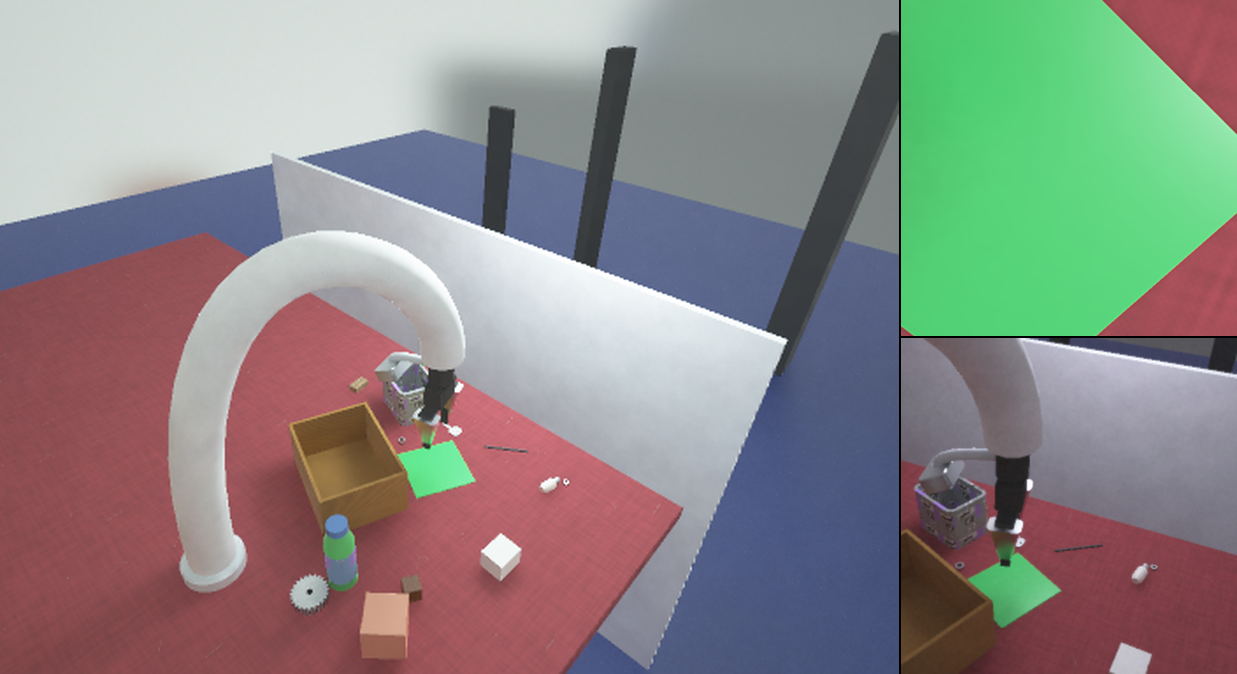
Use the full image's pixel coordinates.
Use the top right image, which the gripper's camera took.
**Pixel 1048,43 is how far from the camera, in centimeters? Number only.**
18.3

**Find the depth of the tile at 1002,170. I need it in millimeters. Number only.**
194

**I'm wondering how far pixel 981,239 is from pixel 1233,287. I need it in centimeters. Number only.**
7.7

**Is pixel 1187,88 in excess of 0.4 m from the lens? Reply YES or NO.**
NO

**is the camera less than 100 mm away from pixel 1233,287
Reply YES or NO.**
NO

